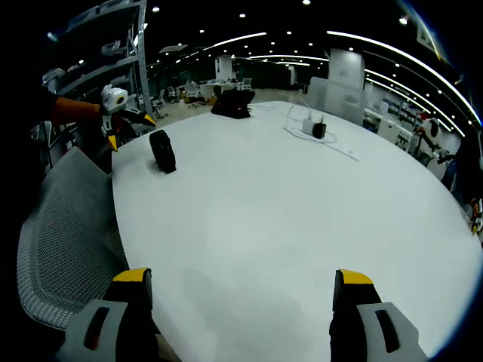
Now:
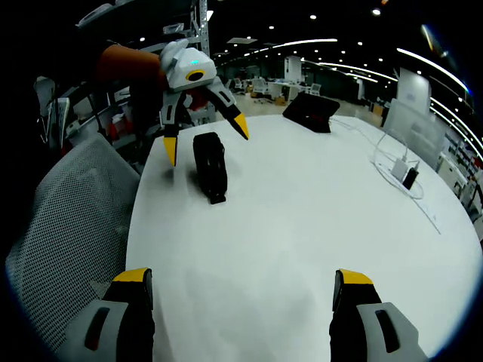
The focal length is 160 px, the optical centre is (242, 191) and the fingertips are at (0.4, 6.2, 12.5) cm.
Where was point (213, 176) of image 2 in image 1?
[166, 157]
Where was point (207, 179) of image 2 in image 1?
[162, 160]
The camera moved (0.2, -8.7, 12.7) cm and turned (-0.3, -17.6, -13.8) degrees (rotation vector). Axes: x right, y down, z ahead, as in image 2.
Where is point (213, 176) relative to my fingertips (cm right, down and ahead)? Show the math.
In image 1: (166, 157)
Lens distortion: too large to triangulate
Estimated depth ~ 23.7 cm
Right of the camera = (x - centre x) * depth / focal length = (213 - 242) * 23.7 / 160 = -4.3 cm
Down from the camera = (y - centre y) * depth / focal length = (176 - 191) * 23.7 / 160 = -2.2 cm
Offset = (right, down, depth) - fingertips = (-4.3, -2.2, 23.7) - (0.4, 6.2, 12.5) = (-4.7, -8.4, 11.2) cm
Between the fingers? no
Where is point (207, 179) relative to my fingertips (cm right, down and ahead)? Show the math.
In image 1: (162, 160)
Lens distortion: too large to triangulate
Estimated depth ~ 24.0 cm
Right of the camera ~ -5.5 cm
Down from the camera ~ -1.8 cm
Offset = (right, down, depth) - fingertips = (-5.5, -1.8, 24.0) - (0.4, 6.2, 12.5) = (-5.9, -8.0, 11.5) cm
Between the fingers? no
